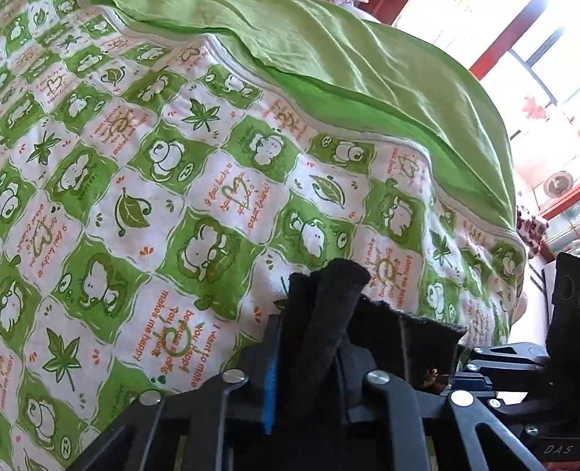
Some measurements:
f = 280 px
camera to the plain green sheet @ (334, 50) distance pls approximately 26.4 cm
How far does the camera sit from the dark navy pants @ (329, 310)? approximately 9.8 cm
Please verify whether the lens is less than 5.8 cm from the spot at pixel (278, 286). (Y/N) N
Estimate how far from the lens the spot at pixel (293, 402) is. approximately 8.3 cm
